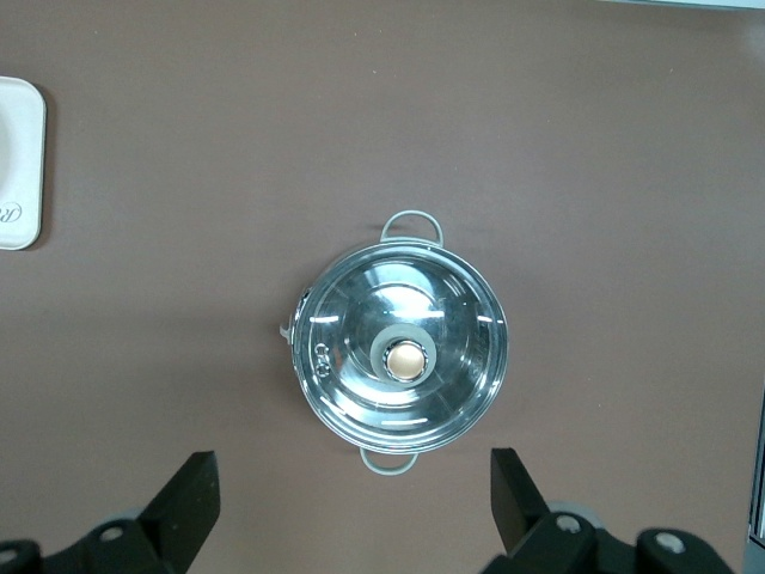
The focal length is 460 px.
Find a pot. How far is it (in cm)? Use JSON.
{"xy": [397, 334], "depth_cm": 48.5}
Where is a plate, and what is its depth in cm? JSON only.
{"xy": [22, 104], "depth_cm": 59.6}
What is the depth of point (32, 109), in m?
0.597
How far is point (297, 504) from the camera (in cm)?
66.5
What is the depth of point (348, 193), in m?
0.634
